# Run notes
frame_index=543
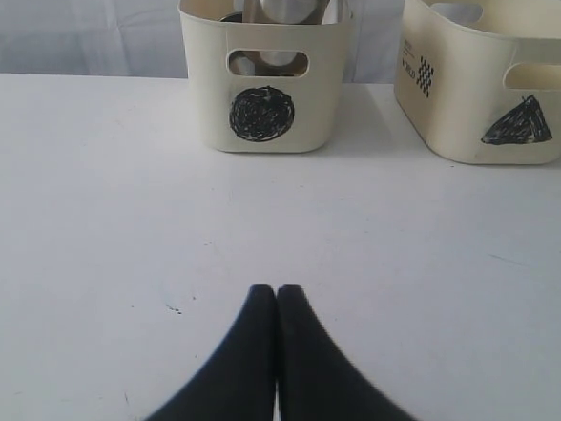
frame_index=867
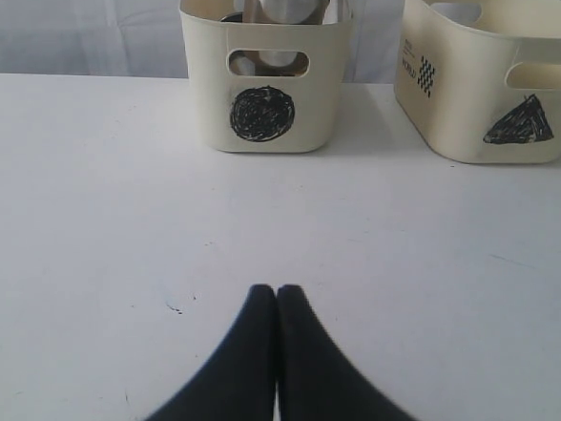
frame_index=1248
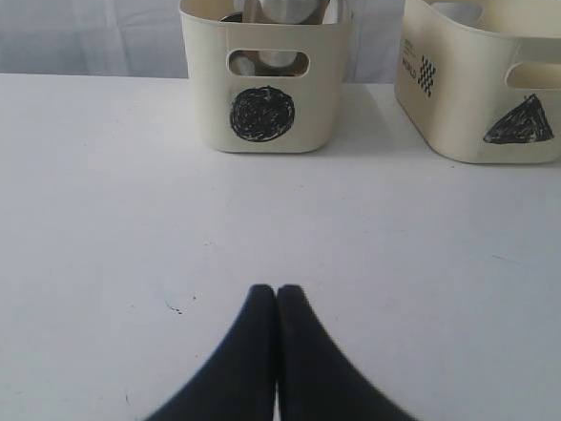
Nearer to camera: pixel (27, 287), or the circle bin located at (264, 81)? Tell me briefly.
Closer: pixel (27, 287)
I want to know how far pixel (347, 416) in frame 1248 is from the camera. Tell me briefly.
About 66 millimeters from the camera.
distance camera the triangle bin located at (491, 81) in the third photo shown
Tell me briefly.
I'd estimate 448 millimeters.
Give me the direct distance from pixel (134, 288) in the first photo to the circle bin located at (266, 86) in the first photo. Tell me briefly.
About 231 millimeters, straight-line.
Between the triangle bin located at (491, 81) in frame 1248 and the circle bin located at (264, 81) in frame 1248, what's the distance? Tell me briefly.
About 215 millimeters, straight-line.
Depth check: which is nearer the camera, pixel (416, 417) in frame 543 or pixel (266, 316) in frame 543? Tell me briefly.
It looks like pixel (266, 316) in frame 543 is nearer.
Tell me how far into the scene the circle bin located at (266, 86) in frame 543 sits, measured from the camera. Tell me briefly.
Around 458 millimeters.
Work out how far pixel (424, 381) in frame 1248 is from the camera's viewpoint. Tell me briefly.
Pixel (424, 381) in frame 1248 sits about 297 millimeters away.
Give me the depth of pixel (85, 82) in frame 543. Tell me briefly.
The camera is 655 millimeters from pixel (85, 82) in frame 543.
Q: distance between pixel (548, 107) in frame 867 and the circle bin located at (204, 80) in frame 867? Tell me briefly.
Best guess: 337 millimeters.
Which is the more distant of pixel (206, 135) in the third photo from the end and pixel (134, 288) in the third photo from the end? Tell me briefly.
My answer is pixel (206, 135) in the third photo from the end.
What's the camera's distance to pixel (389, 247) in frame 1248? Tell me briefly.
Close to 400 millimeters.
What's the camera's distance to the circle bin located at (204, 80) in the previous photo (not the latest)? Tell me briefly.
Estimated at 458 millimeters.
